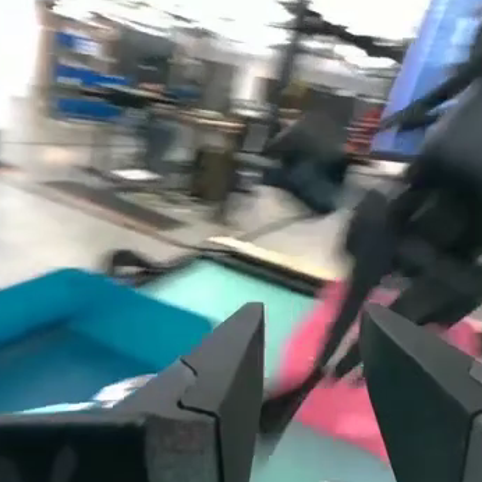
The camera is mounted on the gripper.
[INFO] the turquoise bin seen at [20, 350] depth value (cm): 43
[INFO] the turquoise bin seen at [20, 350] L-R distance from jaws (cm): left by 25
[INFO] vertical fingertip jog to the turquoise bin seen at [20, 350] in wrist frame (cm): down by 19
